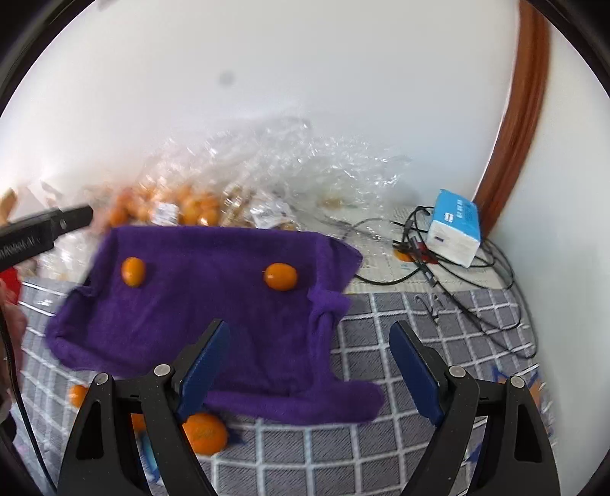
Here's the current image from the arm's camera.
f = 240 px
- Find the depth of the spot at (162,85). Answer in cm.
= 26.0
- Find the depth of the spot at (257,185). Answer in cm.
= 33.7
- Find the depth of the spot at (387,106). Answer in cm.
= 32.0
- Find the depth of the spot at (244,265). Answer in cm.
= 29.1
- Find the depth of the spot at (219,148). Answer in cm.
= 33.0
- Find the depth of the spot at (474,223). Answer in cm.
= 32.0
